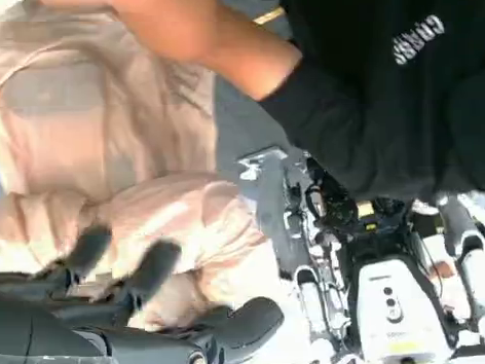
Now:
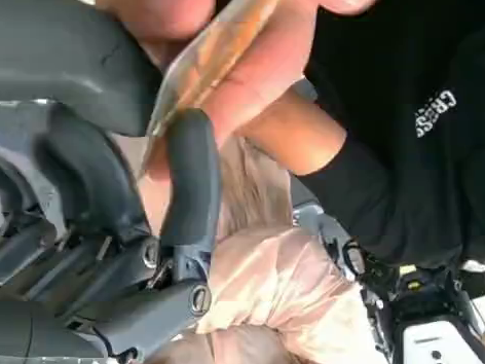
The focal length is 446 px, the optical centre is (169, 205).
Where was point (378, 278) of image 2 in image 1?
[339, 220]
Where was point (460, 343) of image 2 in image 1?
[410, 280]
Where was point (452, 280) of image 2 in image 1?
[406, 222]
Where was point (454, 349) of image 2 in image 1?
[404, 285]
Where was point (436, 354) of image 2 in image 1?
[387, 290]
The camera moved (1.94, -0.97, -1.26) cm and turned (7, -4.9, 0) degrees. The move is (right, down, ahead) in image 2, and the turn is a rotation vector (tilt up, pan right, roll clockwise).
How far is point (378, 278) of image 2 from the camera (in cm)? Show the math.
Match in image 1: (339, 220)
Lens distortion: small
With the camera's turn undone = (339, 220) rotated by (-7, 4.9, 0) degrees = (387, 277)
Parallax in x = 387 - 378 = 9 px, too small to triangulate
Estimated depth ≈ 180.6 cm
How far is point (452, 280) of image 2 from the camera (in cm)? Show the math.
Match in image 1: (406, 222)
Lens distortion: small
With the camera's turn undone = (406, 222) rotated by (-7, 4.9, 0) degrees = (461, 279)
Parallax in x = 461 - 452 = 9 px, too small to triangulate
Estimated depth ≈ 171.7 cm
